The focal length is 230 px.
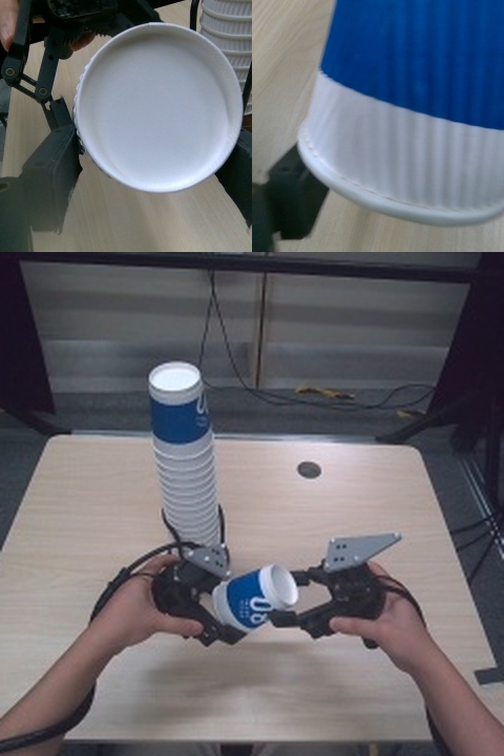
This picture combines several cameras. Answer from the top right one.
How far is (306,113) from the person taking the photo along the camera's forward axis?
18.4 cm

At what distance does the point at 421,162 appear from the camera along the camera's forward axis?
62mm

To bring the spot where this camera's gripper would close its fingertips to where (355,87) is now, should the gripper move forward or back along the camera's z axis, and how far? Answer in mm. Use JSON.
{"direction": "back", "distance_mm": 54}

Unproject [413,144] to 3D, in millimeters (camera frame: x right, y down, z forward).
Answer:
(9, 5, 58)

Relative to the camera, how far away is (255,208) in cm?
6.3

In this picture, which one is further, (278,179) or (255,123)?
(255,123)

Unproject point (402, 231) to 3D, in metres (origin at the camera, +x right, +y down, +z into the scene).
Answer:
(0.017, 0.073, 0.155)

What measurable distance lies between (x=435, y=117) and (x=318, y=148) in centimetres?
3.5

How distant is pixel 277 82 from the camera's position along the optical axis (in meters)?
0.193

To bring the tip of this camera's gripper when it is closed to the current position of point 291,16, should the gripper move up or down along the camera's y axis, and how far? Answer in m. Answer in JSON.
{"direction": "up", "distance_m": 0.113}

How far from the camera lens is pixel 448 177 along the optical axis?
0.207 feet

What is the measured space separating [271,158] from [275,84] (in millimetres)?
62

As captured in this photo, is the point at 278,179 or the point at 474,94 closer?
the point at 474,94

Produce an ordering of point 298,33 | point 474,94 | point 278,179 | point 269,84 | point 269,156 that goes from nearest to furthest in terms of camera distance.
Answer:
point 474,94 → point 278,179 → point 269,156 → point 269,84 → point 298,33

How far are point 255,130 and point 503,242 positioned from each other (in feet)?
0.651

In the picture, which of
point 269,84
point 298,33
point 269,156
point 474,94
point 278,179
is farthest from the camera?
point 298,33

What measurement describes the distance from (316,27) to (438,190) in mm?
207

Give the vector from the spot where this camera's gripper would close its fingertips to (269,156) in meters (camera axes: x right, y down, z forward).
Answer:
(-0.095, 0.014, 0.055)

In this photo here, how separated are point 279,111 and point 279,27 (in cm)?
8.8

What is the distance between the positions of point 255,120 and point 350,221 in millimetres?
103

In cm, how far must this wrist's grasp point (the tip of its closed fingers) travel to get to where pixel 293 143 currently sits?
10.0

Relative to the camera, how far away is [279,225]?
7.4cm

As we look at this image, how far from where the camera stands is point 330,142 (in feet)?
0.208

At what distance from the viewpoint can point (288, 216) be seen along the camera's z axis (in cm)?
7.3

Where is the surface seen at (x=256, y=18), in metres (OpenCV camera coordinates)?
(-0.112, -0.100, 0.218)

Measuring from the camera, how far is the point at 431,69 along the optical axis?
0.050 m
